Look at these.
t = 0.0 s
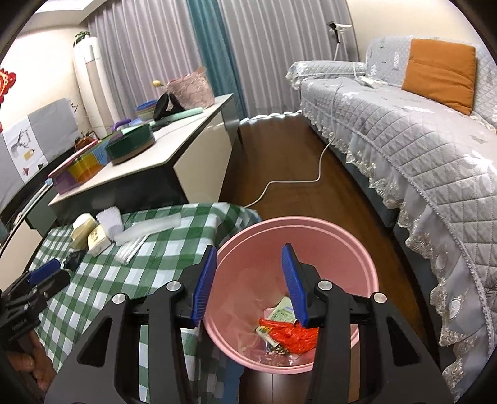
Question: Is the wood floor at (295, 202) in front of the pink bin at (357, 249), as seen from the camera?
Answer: Nope

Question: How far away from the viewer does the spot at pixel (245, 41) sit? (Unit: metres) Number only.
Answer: 1.451

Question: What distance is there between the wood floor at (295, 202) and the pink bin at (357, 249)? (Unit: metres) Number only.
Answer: 0.531

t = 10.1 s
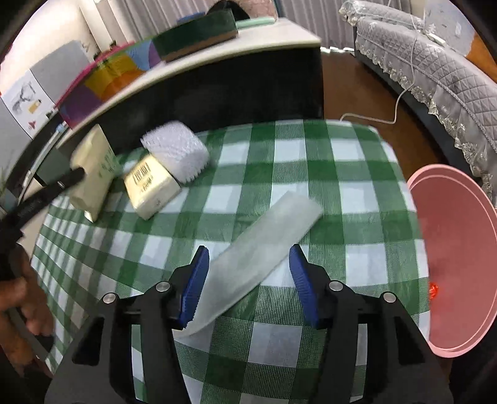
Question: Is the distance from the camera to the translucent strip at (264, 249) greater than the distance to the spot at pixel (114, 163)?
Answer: Nope

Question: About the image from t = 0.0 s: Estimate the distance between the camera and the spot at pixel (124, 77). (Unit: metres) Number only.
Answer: 1.579

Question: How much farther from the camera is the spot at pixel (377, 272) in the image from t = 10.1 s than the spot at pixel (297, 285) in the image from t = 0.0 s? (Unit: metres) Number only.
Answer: 0.025

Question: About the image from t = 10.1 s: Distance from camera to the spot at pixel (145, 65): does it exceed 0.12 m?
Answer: Yep

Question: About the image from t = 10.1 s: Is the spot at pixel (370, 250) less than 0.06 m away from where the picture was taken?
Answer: Nope

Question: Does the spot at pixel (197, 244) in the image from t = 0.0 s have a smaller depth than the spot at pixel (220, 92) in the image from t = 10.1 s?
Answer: Nope

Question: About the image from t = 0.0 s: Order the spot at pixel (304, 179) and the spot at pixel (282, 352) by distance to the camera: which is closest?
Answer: spot at pixel (282, 352)

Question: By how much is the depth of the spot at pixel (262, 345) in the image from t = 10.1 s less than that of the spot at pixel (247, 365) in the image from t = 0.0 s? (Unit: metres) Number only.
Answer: 0.054

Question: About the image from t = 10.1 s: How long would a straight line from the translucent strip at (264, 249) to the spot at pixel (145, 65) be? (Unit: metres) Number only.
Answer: 0.383

